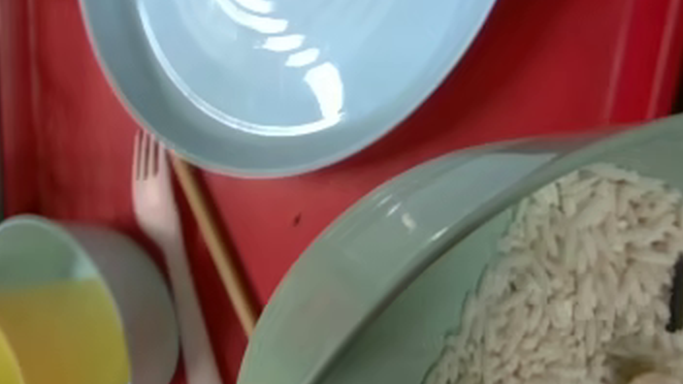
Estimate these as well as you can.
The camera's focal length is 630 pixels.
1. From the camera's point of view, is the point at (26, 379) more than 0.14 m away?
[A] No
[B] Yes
B
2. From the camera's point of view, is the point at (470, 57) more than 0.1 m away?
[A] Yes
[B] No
A
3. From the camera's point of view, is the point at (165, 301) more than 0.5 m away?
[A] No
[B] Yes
A
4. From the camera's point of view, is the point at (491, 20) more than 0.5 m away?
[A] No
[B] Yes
A
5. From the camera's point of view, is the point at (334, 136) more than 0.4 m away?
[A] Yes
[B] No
B
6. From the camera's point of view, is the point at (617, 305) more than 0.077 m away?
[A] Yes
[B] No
A
